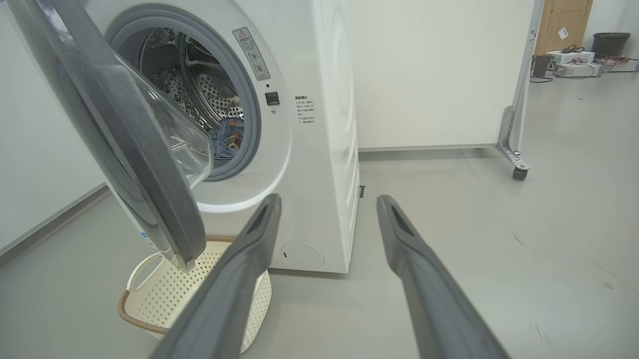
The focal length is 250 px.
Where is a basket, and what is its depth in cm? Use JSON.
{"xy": [152, 303], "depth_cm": 52.5}
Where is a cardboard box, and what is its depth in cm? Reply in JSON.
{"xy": [566, 13], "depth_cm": 198.9}
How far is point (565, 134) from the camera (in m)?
1.069
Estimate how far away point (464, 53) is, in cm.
78.4
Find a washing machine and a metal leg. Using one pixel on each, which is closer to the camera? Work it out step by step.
Washing machine: pixel (240, 61), depth ≈ 36.8 cm
Metal leg: pixel (520, 172), depth ≈ 83.0 cm
Comparison: 36.8 < 83.0
Closer: washing machine
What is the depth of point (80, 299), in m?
0.663
